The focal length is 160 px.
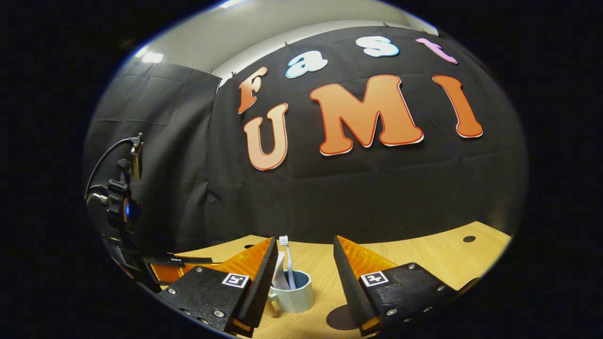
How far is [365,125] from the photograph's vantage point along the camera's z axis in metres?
0.424

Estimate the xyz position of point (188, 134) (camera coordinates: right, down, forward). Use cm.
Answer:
(-70.6, -27.1, 69.9)

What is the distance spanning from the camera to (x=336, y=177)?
0.497 m

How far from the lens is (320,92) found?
0.491 meters

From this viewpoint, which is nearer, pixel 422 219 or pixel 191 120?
pixel 422 219

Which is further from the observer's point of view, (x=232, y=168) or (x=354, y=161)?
(x=232, y=168)

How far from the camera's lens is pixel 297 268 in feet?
1.151

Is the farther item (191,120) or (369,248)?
(191,120)

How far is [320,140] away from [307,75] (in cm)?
36.1

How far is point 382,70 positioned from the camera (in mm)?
367

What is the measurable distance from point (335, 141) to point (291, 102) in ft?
0.918

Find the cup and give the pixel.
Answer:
(294, 294)

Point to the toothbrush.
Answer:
[289,264]

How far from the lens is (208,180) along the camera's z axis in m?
0.801

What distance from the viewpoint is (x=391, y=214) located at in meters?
0.409

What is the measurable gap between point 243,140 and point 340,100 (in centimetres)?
53.0

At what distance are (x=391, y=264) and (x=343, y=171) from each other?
1.376 feet

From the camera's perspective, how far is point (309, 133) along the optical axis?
53.4cm

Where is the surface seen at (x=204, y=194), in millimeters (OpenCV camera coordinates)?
(-599, 143, 762)
